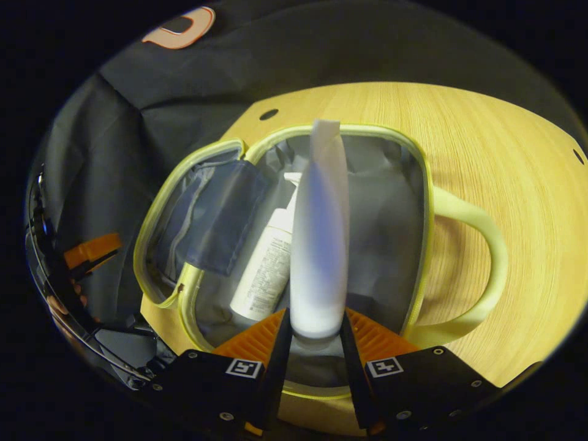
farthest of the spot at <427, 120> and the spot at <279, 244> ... The spot at <427, 120>.
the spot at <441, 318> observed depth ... 135 millimeters.
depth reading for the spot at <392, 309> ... 150 millimeters.
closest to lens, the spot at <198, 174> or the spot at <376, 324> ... The spot at <376, 324>.
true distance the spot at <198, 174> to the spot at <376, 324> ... 375 millimeters.
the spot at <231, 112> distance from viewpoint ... 516 millimeters.
